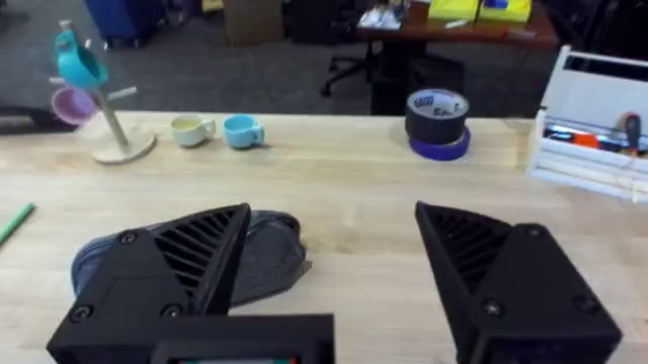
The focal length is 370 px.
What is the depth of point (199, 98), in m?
2.560
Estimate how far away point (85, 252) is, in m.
0.353
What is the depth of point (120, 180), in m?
0.570
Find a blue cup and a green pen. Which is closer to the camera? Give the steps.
Blue cup: pixel (244, 131), depth: about 59.1 cm
Green pen: pixel (25, 210), depth: about 51.4 cm
Comparison: 51.4 < 59.1
Closer: green pen
